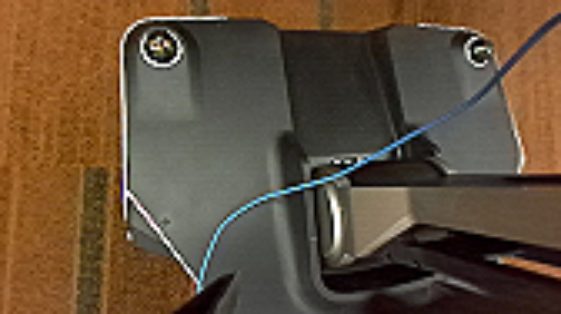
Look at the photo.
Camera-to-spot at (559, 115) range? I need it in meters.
0.985 metres
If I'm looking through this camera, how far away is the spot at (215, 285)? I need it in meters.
0.115 metres
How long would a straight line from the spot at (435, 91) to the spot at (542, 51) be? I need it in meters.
0.791 metres
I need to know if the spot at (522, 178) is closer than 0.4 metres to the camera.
yes
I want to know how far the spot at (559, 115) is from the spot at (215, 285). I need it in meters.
1.289 metres
